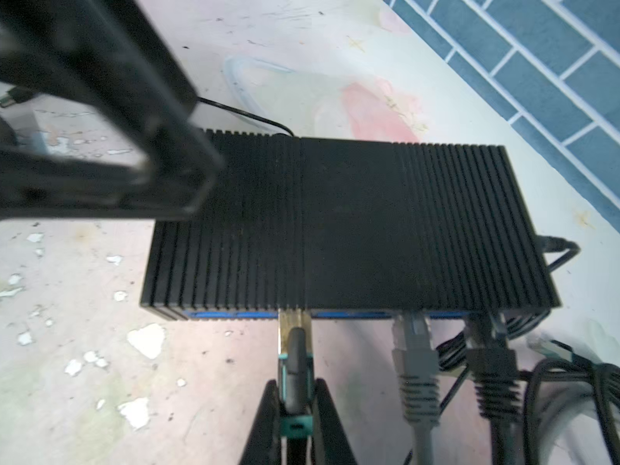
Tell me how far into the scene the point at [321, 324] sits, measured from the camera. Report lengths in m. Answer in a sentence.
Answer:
It's roughly 0.186 m from the lens.
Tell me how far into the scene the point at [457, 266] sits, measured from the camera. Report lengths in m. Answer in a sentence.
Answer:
It's roughly 0.102 m from the lens.
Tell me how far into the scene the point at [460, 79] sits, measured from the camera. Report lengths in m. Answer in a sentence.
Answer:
It's roughly 0.381 m from the lens.
